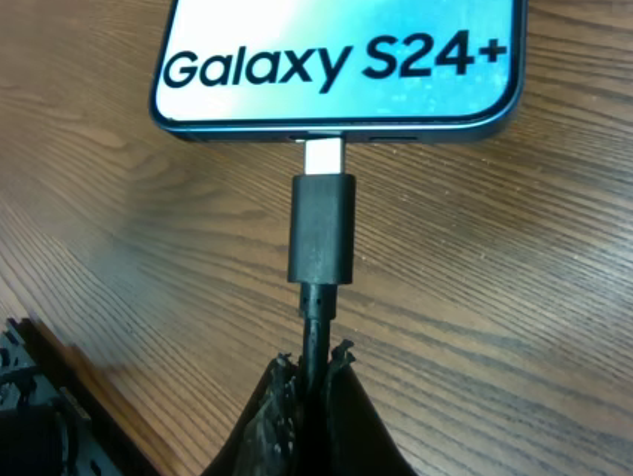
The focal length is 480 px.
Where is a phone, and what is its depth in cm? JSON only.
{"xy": [351, 39], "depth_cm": 9.1}
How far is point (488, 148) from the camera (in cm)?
25.4
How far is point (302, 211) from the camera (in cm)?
9.0
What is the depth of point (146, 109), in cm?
43.1
